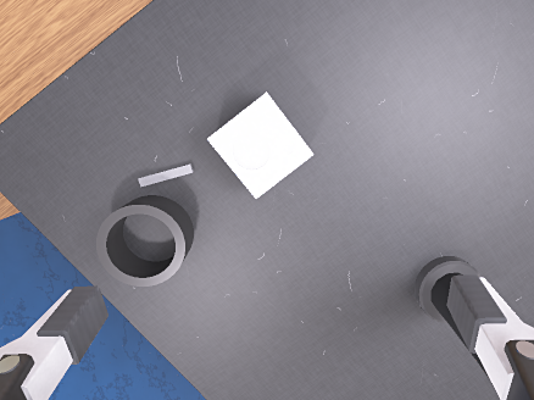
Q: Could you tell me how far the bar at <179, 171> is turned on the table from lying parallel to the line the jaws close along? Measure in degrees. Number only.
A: 13
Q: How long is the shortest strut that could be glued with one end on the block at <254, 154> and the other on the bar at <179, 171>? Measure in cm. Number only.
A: 5
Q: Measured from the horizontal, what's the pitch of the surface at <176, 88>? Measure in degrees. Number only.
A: 0
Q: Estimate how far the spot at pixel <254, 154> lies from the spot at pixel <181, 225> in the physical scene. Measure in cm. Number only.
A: 12
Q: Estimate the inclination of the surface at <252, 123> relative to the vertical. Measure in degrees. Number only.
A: 90
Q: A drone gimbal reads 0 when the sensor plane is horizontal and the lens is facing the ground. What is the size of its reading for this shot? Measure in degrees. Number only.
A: 13
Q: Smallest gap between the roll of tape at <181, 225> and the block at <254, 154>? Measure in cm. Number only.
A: 9
